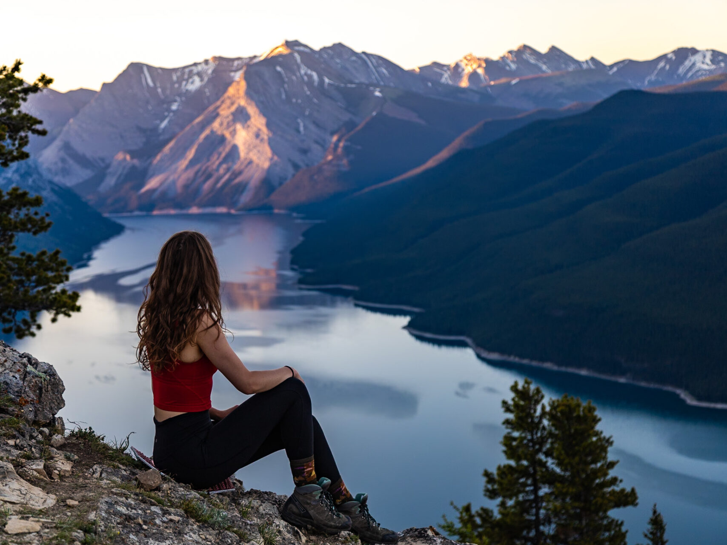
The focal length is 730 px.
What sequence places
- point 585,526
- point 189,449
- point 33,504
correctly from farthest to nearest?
1. point 585,526
2. point 189,449
3. point 33,504

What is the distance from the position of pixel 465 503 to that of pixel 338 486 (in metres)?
61.1

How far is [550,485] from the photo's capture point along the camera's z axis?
3256 cm

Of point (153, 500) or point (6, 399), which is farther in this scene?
point (6, 399)

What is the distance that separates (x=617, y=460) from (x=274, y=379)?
30.3 m

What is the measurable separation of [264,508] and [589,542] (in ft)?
87.7

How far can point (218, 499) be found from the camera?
706 centimetres

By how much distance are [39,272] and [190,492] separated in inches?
631

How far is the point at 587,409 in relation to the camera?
34.2 metres

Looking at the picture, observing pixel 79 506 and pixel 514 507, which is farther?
pixel 514 507

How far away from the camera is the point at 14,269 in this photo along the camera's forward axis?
20.5 m

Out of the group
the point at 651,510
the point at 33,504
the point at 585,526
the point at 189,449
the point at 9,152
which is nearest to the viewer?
the point at 33,504

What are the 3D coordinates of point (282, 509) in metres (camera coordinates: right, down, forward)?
(-0.78, 2.30, 7.09)

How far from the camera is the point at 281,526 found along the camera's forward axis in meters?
6.92

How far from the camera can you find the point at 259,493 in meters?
7.96

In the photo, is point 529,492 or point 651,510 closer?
point 529,492

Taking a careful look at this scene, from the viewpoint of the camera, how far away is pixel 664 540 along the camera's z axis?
34.9 meters

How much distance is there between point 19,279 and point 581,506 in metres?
24.3

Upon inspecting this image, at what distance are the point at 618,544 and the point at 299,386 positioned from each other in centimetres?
2969

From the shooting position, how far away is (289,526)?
7.03 m

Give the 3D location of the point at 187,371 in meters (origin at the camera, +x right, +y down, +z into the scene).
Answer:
(-1.55, 0.87, 6.42)

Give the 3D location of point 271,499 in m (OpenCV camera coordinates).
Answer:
(-0.98, 2.43, 7.82)

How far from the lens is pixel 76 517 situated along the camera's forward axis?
5490 mm
